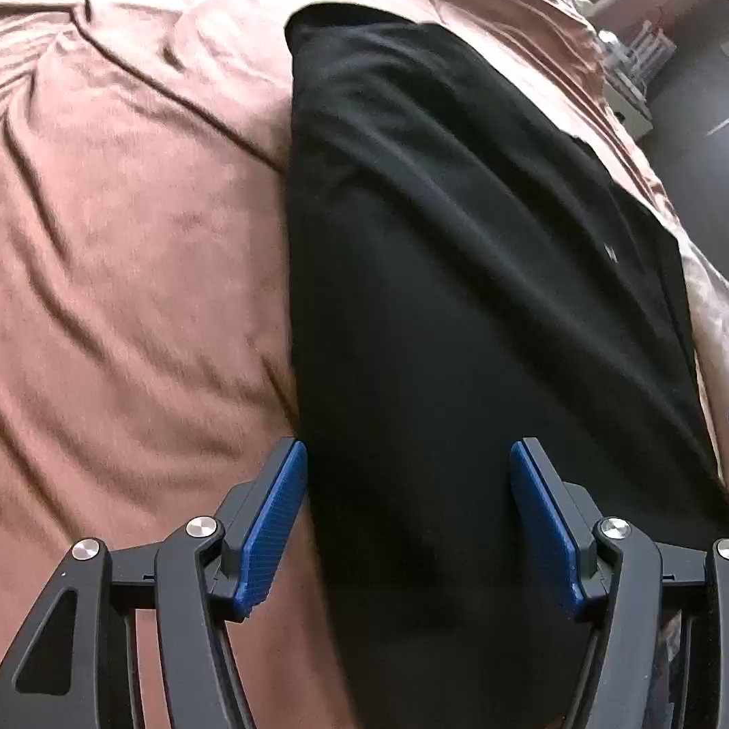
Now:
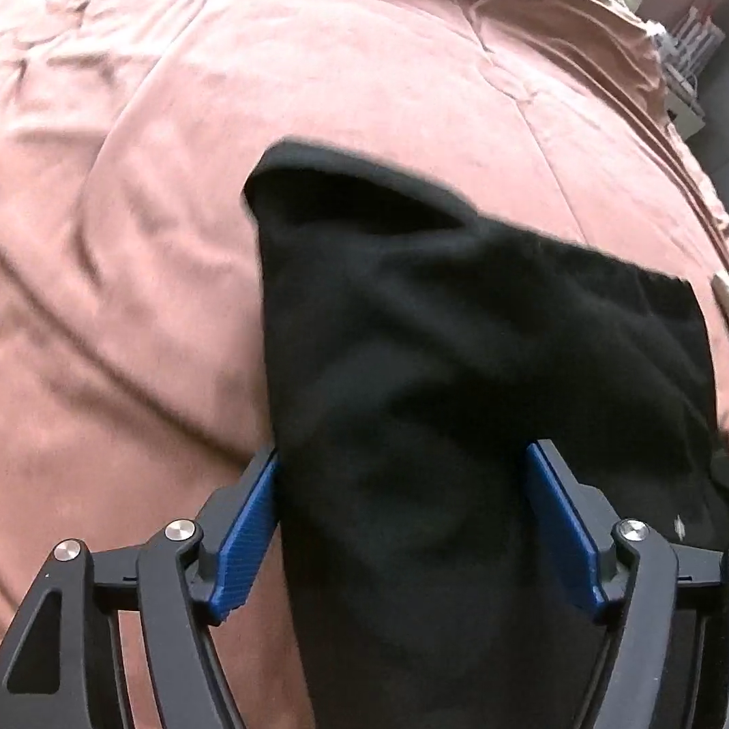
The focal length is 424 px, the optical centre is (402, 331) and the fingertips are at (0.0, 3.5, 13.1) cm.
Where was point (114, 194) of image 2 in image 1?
[192, 36]
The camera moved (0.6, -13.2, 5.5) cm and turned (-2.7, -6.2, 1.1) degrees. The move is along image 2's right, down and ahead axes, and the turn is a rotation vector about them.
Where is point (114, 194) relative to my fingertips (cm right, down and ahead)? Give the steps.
Match in image 1: (192, 36)
Lens distortion: too large to triangulate
Depth by eye ≈ 13.9 cm
Right of the camera ≈ -12.0 cm
Down from the camera ≈ -5.7 cm
Offset = (right, down, depth) − fingertips = (-12.0, -5.7, 13.9) − (0.0, 3.5, 13.1) = (-12.0, -9.2, 0.8) cm
Between the fingers? no
